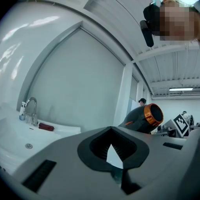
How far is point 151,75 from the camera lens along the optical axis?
1903 millimetres

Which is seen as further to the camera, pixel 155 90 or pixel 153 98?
pixel 153 98

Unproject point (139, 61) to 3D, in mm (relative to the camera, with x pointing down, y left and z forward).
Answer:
(-1387, -1351, 1561)

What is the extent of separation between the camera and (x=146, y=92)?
2.543m

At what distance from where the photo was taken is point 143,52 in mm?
1201

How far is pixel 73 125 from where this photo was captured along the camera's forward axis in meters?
0.847

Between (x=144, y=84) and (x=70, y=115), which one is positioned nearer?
(x=70, y=115)

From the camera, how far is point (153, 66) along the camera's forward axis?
1.452m

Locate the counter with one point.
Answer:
(8, 136)

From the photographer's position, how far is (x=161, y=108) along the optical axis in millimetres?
2714

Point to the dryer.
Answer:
(143, 117)

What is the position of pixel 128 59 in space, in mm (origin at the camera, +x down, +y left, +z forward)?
(-1258, -830, 1435)

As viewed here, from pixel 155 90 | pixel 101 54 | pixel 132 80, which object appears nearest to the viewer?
pixel 101 54

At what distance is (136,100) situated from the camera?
79.90 inches

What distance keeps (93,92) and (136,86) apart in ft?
6.327

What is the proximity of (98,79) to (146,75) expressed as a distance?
81.72 inches

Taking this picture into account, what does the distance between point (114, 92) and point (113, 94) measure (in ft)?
0.212

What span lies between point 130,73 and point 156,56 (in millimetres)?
1083

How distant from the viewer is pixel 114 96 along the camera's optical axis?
4.448ft
